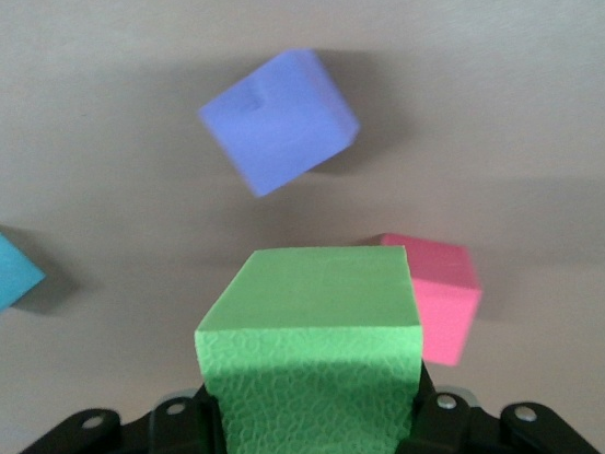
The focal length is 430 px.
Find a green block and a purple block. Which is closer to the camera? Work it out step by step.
Green block: at (310, 345), depth ≈ 11.0 cm
Purple block: at (282, 120), depth ≈ 22.6 cm
Comparison: 11.0 < 22.6
Closer: green block
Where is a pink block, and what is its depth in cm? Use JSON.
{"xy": [445, 284], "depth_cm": 25.7}
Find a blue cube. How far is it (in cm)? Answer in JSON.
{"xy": [20, 275], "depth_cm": 34.5}
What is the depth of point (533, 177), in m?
0.284
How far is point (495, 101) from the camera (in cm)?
26.8
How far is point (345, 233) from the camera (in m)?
0.315
